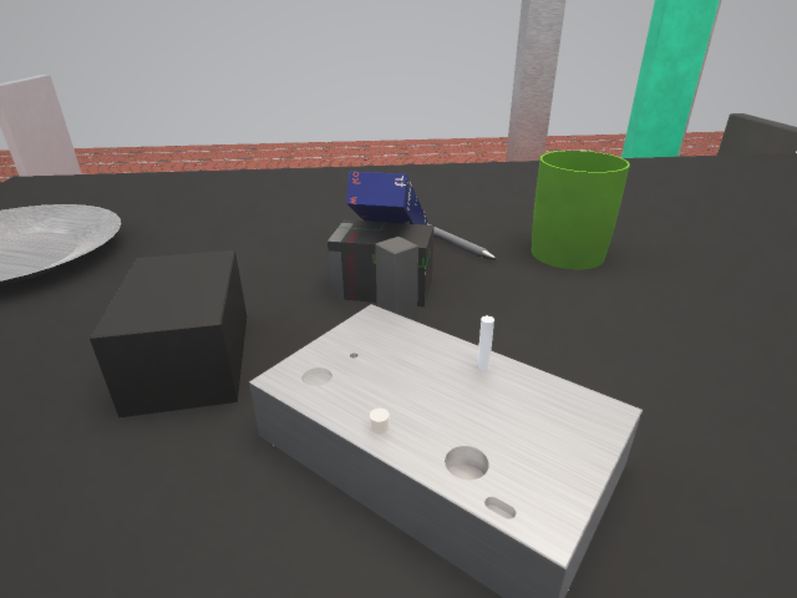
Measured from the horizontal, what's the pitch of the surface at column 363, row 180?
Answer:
roughly 57 deg
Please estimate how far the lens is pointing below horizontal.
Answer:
roughly 30 deg
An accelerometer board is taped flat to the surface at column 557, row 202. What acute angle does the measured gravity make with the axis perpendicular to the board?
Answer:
roughly 89 deg
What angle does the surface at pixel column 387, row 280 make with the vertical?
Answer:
roughly 0 deg
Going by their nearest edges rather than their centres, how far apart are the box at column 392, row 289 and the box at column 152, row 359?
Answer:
roughly 10 cm
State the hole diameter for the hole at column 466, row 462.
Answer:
roughly 2 cm
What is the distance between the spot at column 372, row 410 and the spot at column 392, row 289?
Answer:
roughly 13 cm
